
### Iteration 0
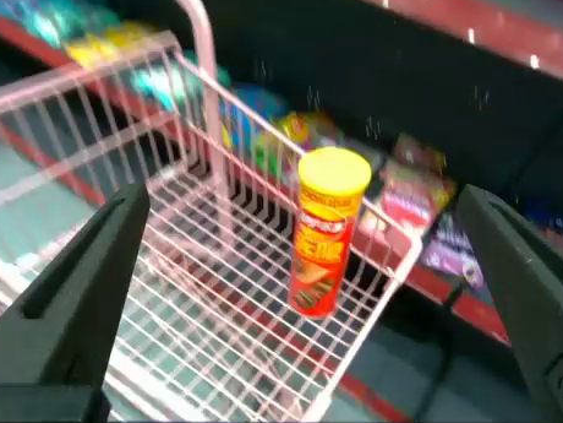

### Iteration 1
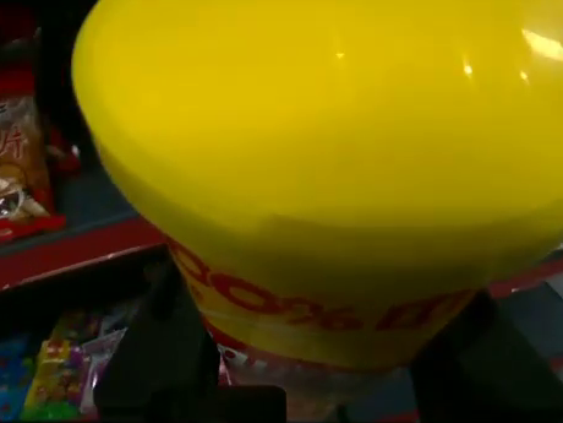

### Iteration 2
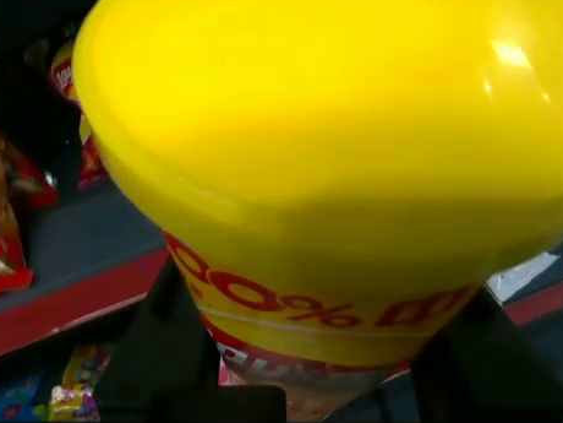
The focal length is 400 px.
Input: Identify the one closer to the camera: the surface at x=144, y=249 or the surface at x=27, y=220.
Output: The surface at x=144, y=249.
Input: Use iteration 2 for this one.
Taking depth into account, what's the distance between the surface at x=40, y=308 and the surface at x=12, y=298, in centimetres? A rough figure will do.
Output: ~3 cm.
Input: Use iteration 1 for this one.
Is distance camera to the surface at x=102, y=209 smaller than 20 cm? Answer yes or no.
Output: No.
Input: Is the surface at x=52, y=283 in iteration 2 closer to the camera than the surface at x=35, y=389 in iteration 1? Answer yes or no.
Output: Yes.
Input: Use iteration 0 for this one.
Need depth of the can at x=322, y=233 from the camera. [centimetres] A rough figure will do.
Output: ~41 cm.
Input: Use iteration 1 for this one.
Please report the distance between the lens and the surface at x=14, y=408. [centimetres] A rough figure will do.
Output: ~80 cm.
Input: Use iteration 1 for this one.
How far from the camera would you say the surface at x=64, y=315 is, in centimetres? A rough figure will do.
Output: ~91 cm.
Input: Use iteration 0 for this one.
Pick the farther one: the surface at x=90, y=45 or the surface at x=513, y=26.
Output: The surface at x=90, y=45.
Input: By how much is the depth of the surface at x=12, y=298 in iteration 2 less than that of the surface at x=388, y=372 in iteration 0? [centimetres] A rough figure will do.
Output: 61 cm.
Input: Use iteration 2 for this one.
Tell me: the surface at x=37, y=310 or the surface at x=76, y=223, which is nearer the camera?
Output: The surface at x=37, y=310.
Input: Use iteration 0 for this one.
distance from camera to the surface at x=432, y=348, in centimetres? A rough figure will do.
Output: ~106 cm.
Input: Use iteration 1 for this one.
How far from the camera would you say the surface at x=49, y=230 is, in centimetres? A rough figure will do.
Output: ~51 cm.
